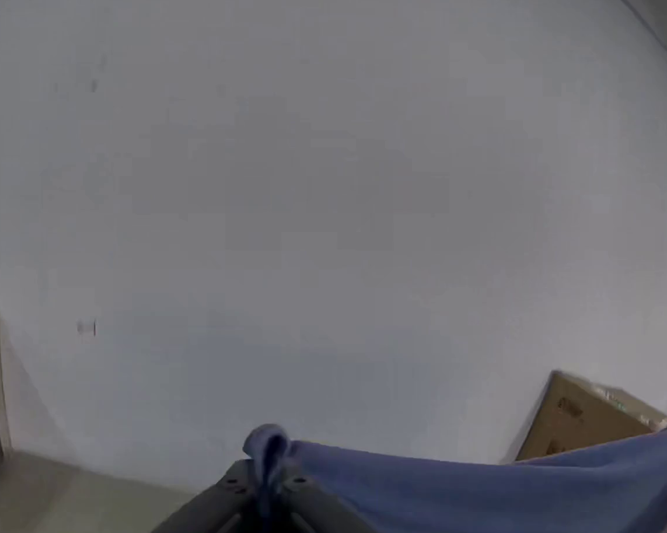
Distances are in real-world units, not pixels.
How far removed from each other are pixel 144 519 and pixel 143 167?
74.0cm

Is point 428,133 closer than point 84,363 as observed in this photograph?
No

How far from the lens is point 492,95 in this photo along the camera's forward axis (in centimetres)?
72.4

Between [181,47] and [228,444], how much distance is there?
87.4cm

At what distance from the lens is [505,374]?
787mm

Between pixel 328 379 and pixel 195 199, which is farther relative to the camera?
pixel 328 379

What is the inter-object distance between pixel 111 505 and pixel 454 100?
1194mm

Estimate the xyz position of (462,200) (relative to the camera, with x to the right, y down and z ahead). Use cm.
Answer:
(29.0, -15.3, 71.5)

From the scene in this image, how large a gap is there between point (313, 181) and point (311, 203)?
0.148ft

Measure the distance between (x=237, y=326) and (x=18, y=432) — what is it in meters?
0.667

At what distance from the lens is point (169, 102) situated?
1.850ft

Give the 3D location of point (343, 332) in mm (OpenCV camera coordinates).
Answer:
(22, 134, 672)

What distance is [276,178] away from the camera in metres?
0.622

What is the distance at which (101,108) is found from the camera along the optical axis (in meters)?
0.528

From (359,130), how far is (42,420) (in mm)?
978

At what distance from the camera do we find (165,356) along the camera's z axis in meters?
0.587

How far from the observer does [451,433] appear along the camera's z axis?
0.764m

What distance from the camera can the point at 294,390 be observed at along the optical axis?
65.5cm

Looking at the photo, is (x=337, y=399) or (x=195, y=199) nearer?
(x=195, y=199)

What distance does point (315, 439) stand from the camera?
674 mm

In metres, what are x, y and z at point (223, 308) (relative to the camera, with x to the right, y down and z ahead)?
(-0.211, 0.078, 0.611)
